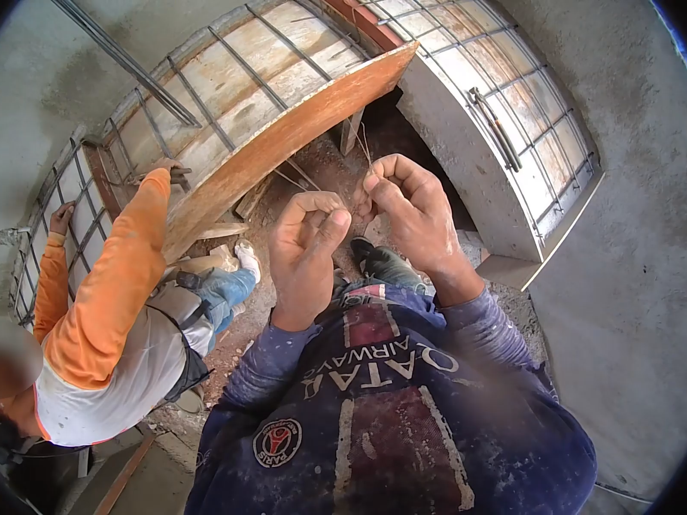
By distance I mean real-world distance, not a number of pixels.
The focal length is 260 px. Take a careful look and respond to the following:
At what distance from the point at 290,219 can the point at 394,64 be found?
0.454 m

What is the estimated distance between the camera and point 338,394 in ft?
0.794

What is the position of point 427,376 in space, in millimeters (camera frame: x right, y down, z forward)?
(86, 122, 241)

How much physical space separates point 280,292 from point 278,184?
1.213 meters

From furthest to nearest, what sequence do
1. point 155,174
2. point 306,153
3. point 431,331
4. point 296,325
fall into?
point 306,153 > point 155,174 > point 431,331 > point 296,325

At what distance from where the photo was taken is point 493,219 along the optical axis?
0.644 metres

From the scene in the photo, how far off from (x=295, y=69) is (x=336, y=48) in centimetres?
13.1

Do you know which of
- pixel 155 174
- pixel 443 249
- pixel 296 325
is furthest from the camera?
pixel 155 174

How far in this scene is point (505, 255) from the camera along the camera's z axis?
688 millimetres

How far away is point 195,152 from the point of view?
558 mm

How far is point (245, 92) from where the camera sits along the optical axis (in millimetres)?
544

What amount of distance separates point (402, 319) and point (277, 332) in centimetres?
20.0

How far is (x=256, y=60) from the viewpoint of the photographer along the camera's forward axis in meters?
0.530

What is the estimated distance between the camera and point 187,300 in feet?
2.040

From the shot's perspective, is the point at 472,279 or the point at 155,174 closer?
the point at 472,279

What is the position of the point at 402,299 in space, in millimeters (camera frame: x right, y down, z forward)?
(120, 85, 522)

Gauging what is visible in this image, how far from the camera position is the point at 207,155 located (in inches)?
22.17

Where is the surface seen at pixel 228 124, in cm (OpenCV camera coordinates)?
(-28.5, -33.1, 55.1)

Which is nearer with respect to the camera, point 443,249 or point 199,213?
point 443,249

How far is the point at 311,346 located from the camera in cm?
38.2

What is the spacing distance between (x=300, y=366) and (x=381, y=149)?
124.9 centimetres

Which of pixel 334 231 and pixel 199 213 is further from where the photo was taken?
pixel 199 213

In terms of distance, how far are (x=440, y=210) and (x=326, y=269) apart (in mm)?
123
